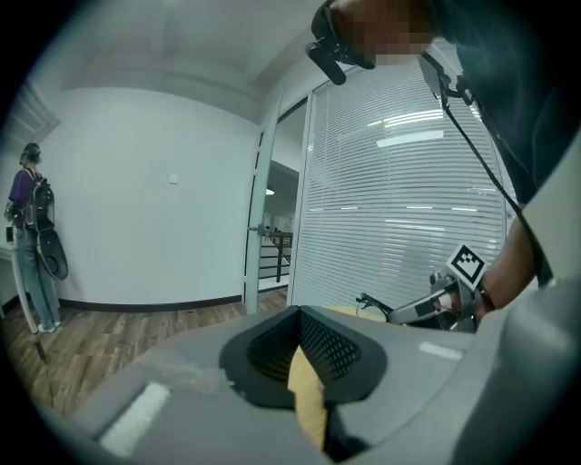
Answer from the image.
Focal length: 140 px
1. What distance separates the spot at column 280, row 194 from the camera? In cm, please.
273.3 cm.
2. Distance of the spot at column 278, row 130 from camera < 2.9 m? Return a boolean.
True
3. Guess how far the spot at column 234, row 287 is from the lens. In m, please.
1.740 m.
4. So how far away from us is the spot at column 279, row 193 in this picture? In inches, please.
106.5 in.
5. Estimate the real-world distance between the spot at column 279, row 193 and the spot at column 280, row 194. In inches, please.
1.8 in.
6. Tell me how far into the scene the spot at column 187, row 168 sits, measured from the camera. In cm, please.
125.9 cm.
